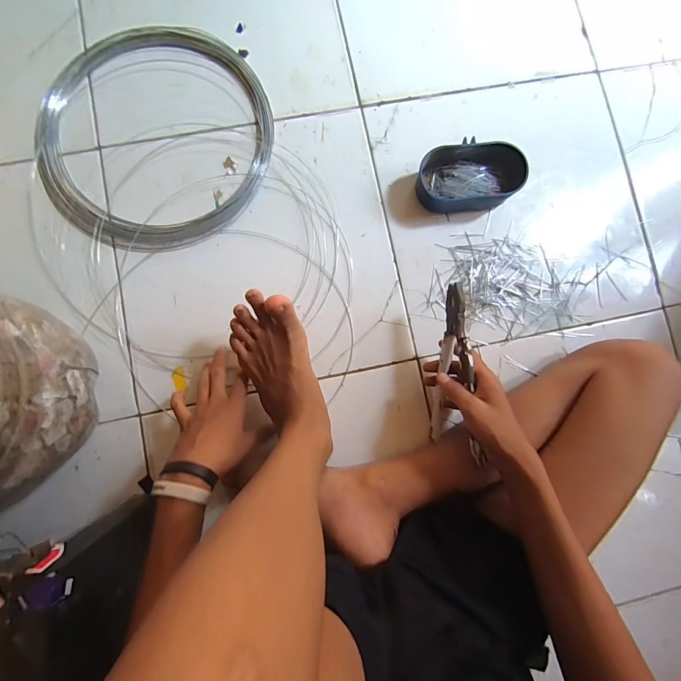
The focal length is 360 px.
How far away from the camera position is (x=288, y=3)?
57.9cm

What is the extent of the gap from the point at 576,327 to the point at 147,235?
64.6 cm

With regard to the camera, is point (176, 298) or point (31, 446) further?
point (176, 298)

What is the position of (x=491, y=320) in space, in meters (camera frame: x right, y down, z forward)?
(0.224, -0.030, 0.538)

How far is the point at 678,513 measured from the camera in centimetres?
53.3

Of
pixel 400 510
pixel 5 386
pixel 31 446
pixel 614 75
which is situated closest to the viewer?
pixel 5 386

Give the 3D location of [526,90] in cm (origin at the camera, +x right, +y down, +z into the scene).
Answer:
(29.9, -40.3, 58.4)

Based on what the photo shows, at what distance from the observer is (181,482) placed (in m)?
0.357

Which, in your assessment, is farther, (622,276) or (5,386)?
(622,276)

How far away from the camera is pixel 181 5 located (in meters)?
0.575

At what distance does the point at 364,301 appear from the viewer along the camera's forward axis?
1.740 ft

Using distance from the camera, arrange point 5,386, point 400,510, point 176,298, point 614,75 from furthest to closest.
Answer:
point 614,75 > point 176,298 > point 400,510 > point 5,386

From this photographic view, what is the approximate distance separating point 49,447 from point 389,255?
47.8 cm

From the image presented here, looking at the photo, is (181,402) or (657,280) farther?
(657,280)

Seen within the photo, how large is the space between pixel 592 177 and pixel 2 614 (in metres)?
0.861

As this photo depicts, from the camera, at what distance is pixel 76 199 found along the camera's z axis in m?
0.514

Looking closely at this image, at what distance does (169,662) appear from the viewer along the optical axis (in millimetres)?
119

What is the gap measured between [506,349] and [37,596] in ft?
1.900

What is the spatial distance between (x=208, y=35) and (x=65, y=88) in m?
0.225

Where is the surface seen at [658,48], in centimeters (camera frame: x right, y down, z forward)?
(53.6, -49.1, 61.0)

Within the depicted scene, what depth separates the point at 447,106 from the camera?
1.869 ft

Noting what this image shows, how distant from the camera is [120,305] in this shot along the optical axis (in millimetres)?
511

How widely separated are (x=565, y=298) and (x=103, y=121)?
74.0 centimetres
